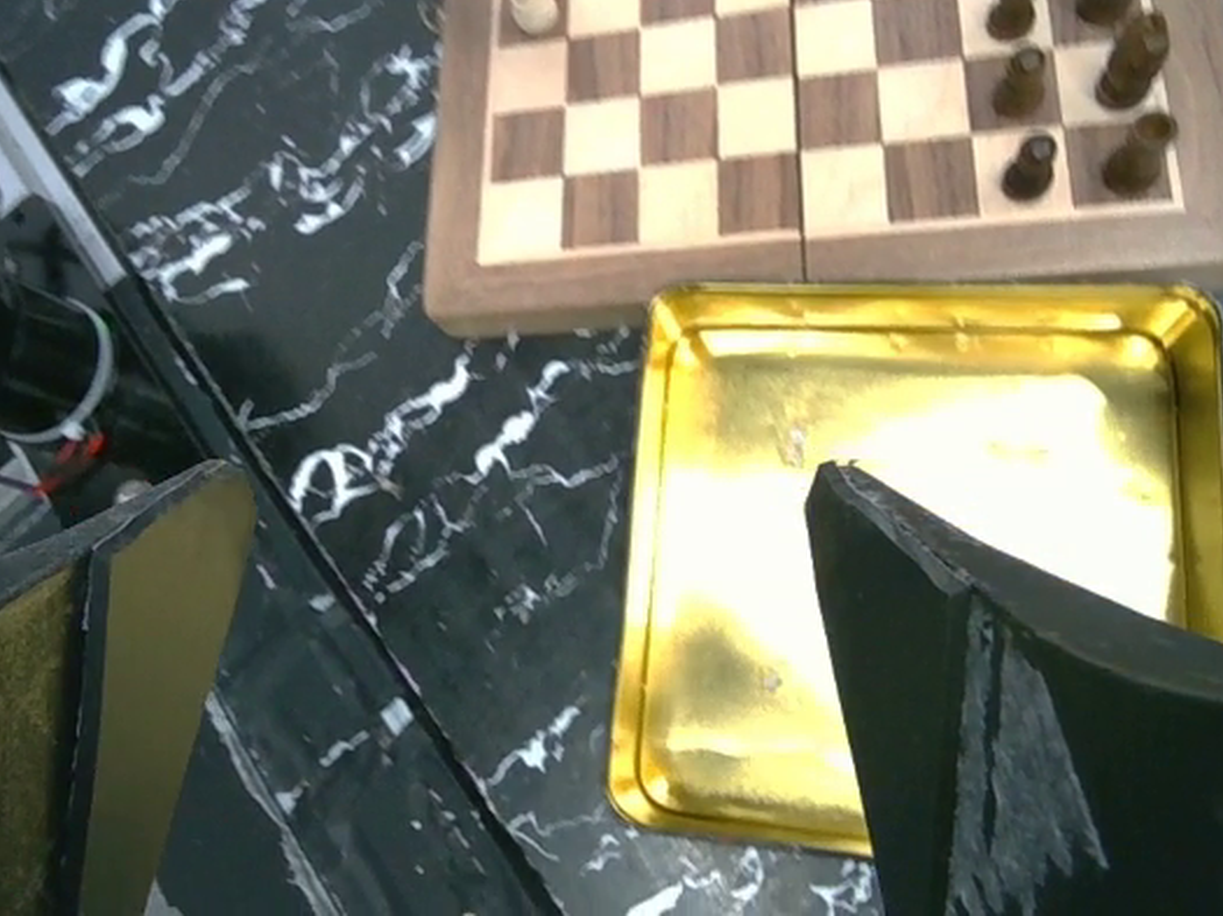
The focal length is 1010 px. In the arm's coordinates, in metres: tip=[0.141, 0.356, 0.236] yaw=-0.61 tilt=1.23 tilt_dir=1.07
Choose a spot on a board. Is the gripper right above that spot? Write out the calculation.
Board: at (751, 54)
Going straight down, the gripper lands at: (730, 617)
Offset right in the picture: about 0.024 m
Offset up in the picture: about 0.203 m
Picture right, in the arm's axes = (cos(yaw), sin(yaw)) = (cos(-0.61), sin(-0.61)) = (0.820, -0.573)
Picture up, in the arm's axes = (-sin(yaw), cos(yaw)) = (0.573, 0.820)
Move = offset right * picture right + offset up * picture up = 0.024 * (0.820, -0.573) + 0.203 * (0.573, 0.820) = (0.136, 0.153) m
Target = tip + move = (0.141, 0.356) + (0.136, 0.153) = (0.277, 0.509) m
Distance to move = sqrt(0.136^2 + 0.153^2) = 0.205 m
Lined up (within 0.02 m)? 0.205 >= 0.02, so no
